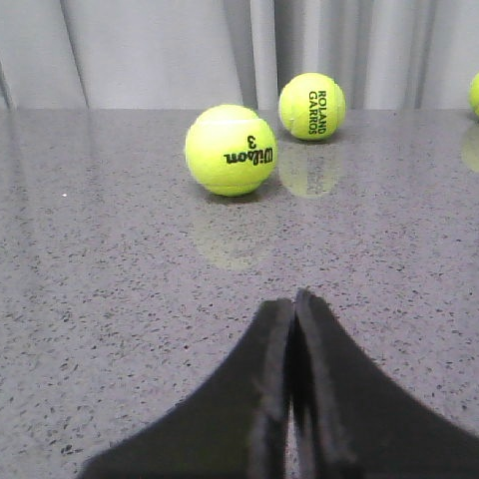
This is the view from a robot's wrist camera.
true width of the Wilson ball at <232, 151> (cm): 6.7
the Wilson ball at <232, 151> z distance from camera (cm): 34.2
